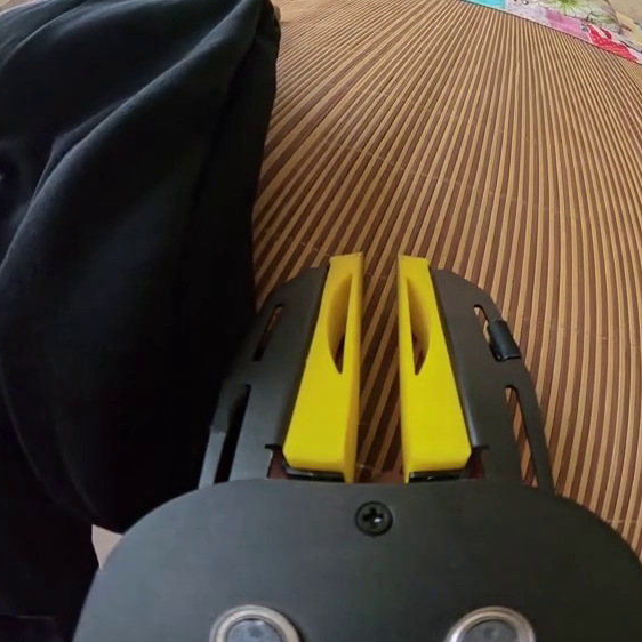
The real-world distance between point 639,366 and point 612,231 is approximately 9 cm.
Measured from the camera, the closer of point 511,133 and point 387,270 is point 387,270.
Point 639,366 has a depth from the camera of 11 cm.
Measured from the camera, point 590,319 is 12 cm away.
Between point 387,270 and point 614,510, the distance is 15 cm.
Point 536,261 has a depth from the camera of 14 cm.
The estimated depth of point 614,510 from the camera is 9 cm.
The depth at point 612,231 is 14 cm.
